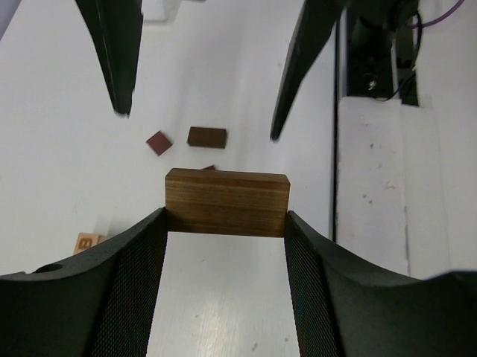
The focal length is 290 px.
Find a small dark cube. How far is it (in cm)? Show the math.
Location: (159, 143)
Edges: (153, 135), (165, 150)
Apparent span = sqrt((165 - 153)^2 + (150 - 135)^2) = 19 px
True span: about 3.3 cm
Distance from the camera = focal length * true span / apparent span = 290 * 3.3 / 19 = 50.4 cm
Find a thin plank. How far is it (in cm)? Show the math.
Location: (207, 201)
Edges: (166, 199), (287, 206)
Apparent span = sqrt((287 - 166)^2 + (206 - 199)^2) = 121 px
True span: about 5.9 cm
Distance from the camera = focal length * true span / apparent span = 290 * 5.9 / 121 = 14.1 cm
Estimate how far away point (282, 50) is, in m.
0.515
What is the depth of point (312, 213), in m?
0.413
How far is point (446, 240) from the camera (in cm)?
38.4
